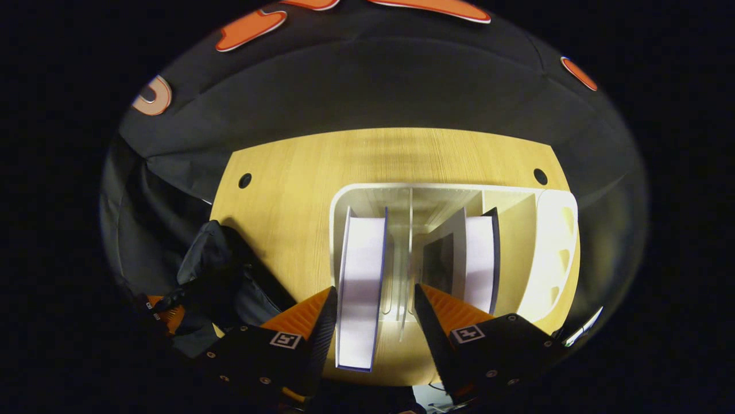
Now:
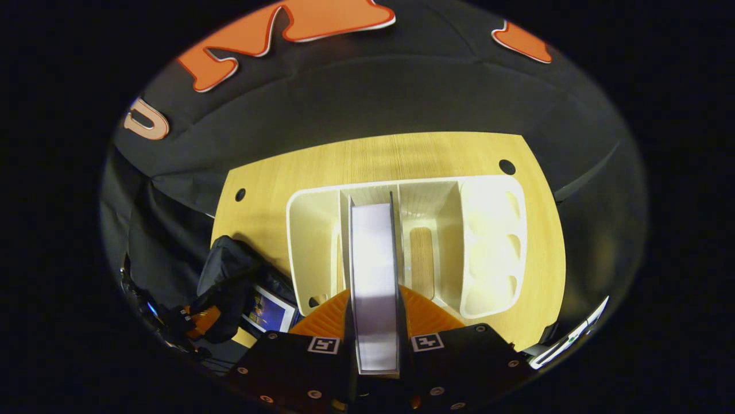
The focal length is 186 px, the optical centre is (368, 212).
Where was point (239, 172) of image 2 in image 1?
[246, 154]
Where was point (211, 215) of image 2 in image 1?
[208, 201]
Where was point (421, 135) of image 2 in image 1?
[461, 134]
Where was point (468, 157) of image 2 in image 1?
[506, 163]
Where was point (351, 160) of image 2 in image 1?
[386, 151]
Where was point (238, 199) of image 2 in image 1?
[241, 185]
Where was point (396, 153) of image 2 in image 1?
[436, 150]
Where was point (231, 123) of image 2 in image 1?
[249, 92]
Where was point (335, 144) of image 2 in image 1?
[365, 131]
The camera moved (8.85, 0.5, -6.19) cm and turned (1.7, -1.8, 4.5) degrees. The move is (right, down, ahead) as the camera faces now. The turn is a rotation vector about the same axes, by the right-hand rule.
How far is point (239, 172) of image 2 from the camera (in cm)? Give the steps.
Match in image 1: (246, 154)
Lens distortion: too large to triangulate
Depth ≈ 59.7 cm
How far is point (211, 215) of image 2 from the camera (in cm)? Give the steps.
Match in image 1: (208, 201)
Lens distortion: too large to triangulate
Depth ≈ 85.2 cm
